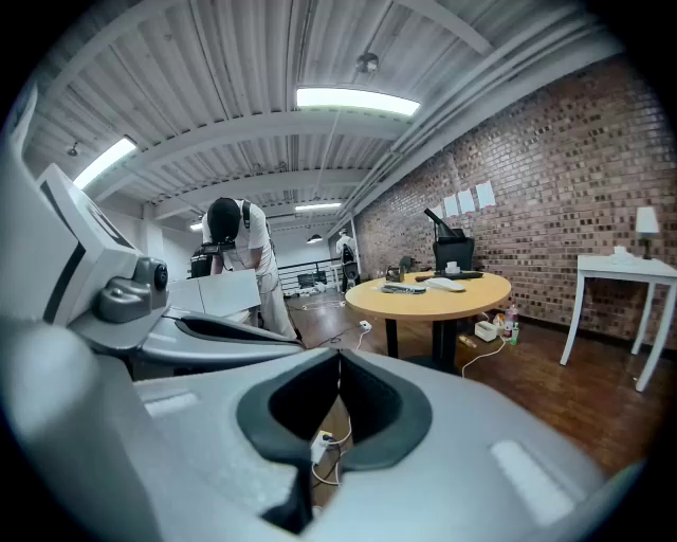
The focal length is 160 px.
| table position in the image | (434,296) |
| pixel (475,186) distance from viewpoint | 1.52 m. |
